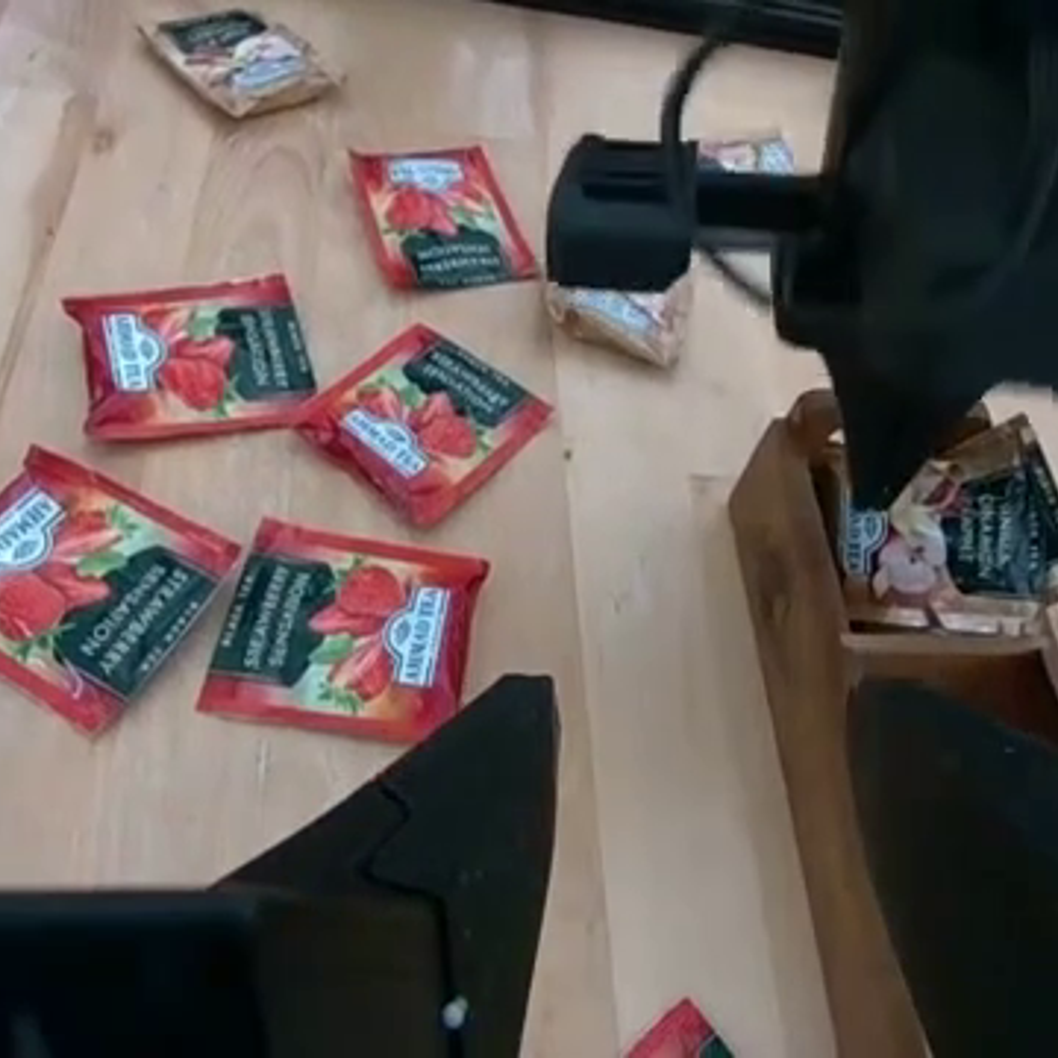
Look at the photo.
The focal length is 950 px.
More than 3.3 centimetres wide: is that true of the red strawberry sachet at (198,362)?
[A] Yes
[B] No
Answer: [A] Yes
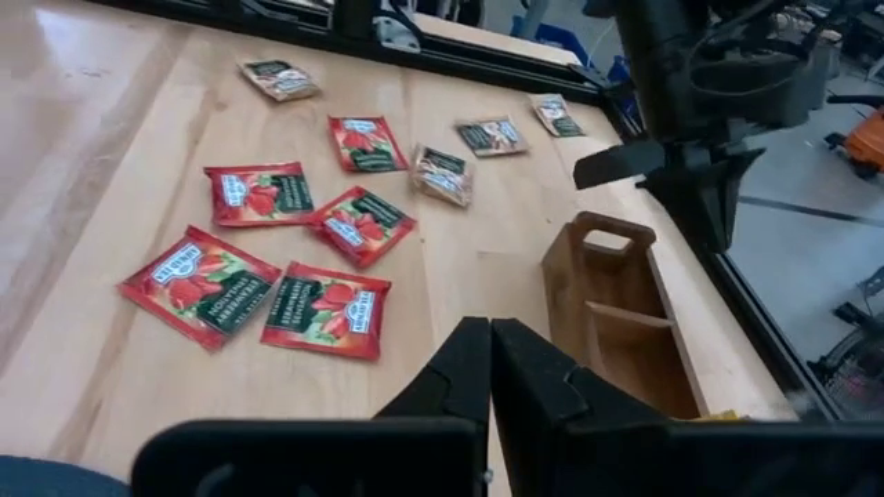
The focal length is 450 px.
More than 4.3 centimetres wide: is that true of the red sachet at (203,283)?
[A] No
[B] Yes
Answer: [B] Yes
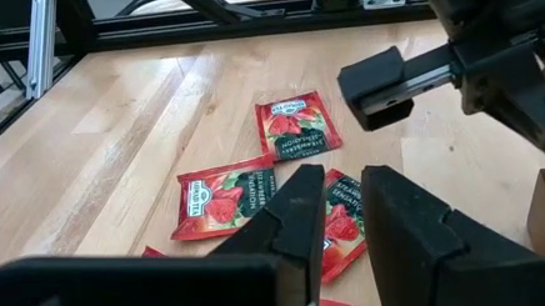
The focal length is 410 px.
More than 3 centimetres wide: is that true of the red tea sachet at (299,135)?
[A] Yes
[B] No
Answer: [A] Yes
